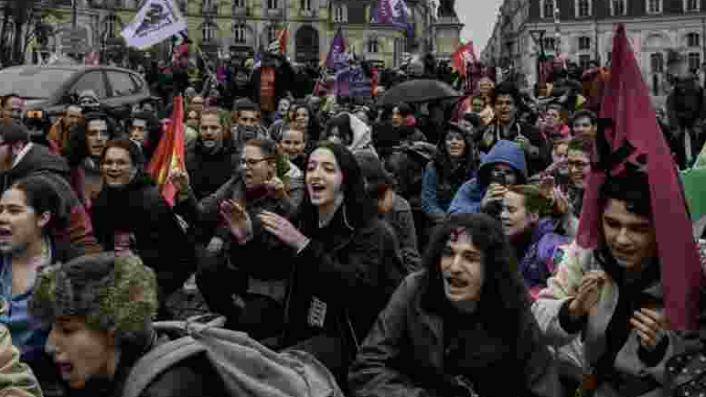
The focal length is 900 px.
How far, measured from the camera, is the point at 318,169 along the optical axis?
4.98m

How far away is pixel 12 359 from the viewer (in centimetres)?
323

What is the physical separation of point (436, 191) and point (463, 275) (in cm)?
435

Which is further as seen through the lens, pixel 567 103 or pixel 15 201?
pixel 567 103

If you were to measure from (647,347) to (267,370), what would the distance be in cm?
138

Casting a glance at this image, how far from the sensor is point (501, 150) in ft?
21.3

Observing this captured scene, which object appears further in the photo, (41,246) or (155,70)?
(155,70)

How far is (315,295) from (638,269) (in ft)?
5.72

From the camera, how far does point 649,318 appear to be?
3301 millimetres

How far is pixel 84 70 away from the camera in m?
13.2

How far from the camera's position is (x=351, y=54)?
21.6 meters

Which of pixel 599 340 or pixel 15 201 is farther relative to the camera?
pixel 15 201

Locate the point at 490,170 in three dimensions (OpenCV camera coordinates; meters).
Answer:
(1.00, -0.20, 6.57)

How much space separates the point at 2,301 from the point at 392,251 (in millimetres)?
2218

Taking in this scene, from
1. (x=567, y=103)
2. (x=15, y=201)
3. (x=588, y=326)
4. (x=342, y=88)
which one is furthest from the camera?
(x=342, y=88)

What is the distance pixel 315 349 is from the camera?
459cm

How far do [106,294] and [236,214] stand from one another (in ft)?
5.52

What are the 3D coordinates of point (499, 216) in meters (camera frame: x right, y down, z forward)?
(0.95, 0.12, 5.86)

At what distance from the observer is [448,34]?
3130cm

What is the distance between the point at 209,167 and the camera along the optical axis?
819 cm

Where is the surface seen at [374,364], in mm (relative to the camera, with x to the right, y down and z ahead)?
(92, 715, 3901)

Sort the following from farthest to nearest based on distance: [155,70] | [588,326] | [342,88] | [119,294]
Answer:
[155,70] > [342,88] > [588,326] > [119,294]

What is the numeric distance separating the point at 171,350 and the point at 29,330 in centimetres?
131
